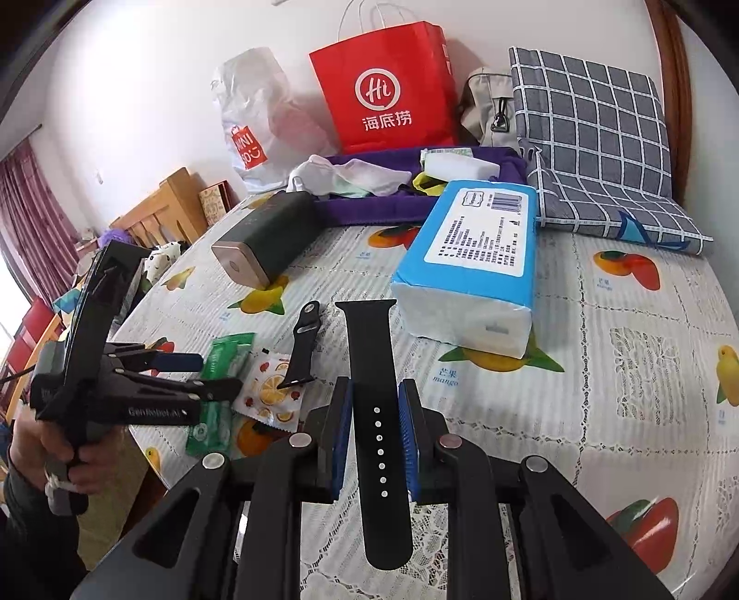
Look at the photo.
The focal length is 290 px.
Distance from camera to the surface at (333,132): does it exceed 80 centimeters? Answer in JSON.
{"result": false}
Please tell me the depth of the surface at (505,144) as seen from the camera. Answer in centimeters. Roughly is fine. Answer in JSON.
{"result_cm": 37}
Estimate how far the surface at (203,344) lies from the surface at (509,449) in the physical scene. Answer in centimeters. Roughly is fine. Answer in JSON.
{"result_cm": 31}
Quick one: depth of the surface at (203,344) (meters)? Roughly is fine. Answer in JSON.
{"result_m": 0.27}
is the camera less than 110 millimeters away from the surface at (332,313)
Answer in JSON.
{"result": false}
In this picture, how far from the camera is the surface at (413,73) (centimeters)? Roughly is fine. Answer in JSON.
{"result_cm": 34}
